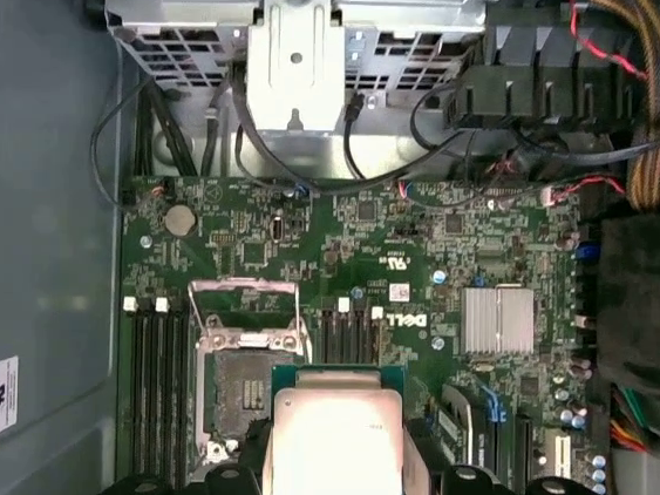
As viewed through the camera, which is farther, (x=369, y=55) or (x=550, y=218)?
(x=550, y=218)

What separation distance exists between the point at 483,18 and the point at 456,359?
0.203 m

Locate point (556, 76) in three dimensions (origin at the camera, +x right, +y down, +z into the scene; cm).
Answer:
(11.5, -8.7, 24.1)

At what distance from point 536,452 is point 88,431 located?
281 millimetres

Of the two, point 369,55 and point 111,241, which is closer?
point 369,55

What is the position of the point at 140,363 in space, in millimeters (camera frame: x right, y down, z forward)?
(-124, 75, 297)

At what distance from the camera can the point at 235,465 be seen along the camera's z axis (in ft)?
0.361

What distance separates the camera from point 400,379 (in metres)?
0.162

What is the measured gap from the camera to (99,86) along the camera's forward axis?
0.897 ft

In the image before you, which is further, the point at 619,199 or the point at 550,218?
the point at 550,218

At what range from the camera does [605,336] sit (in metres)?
0.278

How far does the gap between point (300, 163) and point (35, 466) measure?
231 millimetres

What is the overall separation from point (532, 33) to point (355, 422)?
206 mm

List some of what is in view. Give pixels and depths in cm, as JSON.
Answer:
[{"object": "open socket", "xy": [244, 368], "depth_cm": 30.1}, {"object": "cpu", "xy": [335, 439], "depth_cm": 15.0}]

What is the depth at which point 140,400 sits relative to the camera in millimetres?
298

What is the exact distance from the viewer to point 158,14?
0.759 ft

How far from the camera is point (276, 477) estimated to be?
0.151 meters

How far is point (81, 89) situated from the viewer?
0.254m
